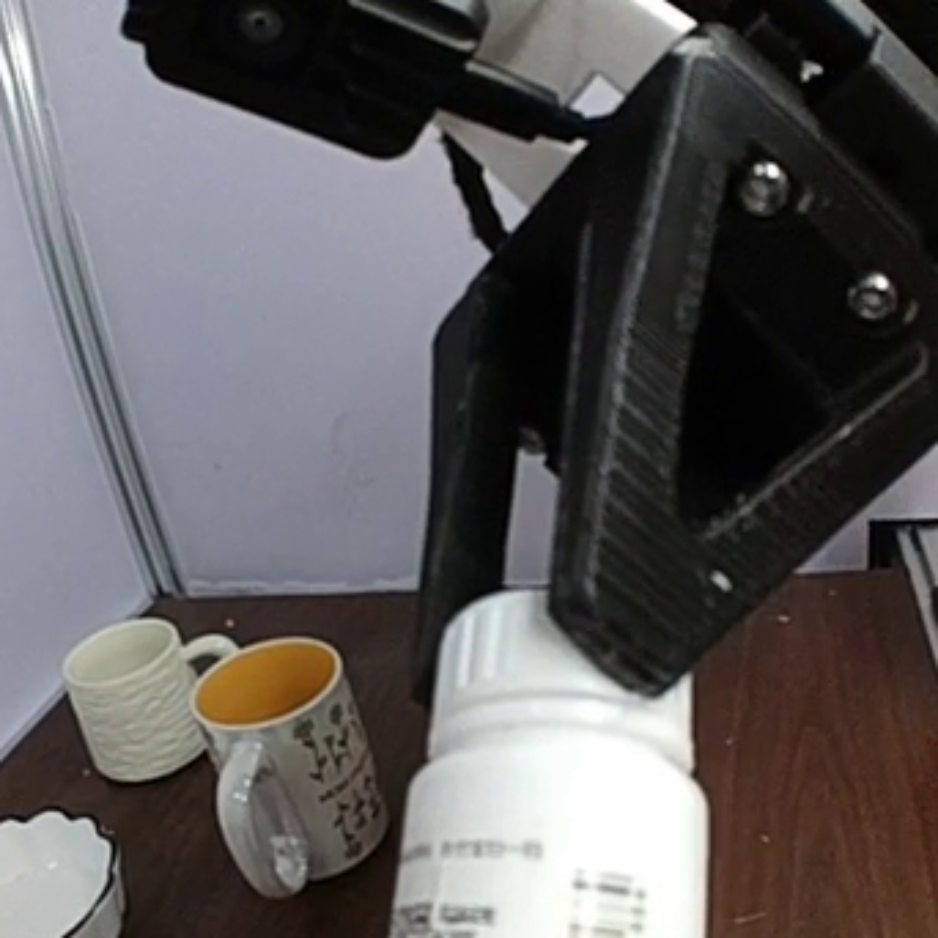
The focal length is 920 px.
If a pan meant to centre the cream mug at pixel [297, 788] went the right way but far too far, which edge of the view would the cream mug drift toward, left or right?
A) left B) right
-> B
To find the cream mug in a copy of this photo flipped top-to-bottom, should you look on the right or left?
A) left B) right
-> A
